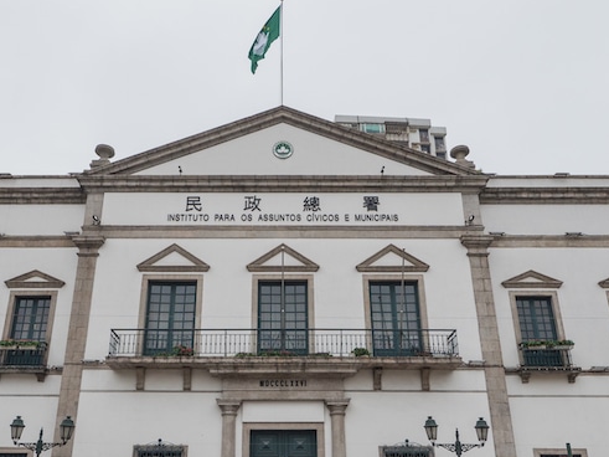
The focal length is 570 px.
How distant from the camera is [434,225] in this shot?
840 inches

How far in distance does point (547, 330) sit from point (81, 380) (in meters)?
15.8

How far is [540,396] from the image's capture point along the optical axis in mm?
18341

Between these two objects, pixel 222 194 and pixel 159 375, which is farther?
pixel 222 194

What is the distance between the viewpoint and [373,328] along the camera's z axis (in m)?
19.3

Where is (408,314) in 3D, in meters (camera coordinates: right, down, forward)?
(3.57, 3.04, 19.68)

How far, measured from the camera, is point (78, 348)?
18520mm

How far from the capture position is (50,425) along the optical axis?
17.5 metres

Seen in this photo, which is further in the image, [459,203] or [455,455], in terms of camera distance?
[459,203]

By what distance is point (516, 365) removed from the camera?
1882cm

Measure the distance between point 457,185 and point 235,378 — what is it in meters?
10.9

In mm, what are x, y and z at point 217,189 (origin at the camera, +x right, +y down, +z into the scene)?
(-3256, -1334, 21790)

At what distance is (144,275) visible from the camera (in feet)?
65.6

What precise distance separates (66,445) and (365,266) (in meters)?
11.5

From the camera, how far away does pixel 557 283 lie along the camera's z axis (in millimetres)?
20371

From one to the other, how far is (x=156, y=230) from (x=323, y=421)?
911cm

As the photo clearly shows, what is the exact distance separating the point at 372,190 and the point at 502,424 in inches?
373

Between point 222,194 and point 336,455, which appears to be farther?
point 222,194

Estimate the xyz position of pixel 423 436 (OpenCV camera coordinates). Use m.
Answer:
(3.73, 6.52, 17.31)

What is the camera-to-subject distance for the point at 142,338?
1884cm

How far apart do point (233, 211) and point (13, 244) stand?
26.8ft
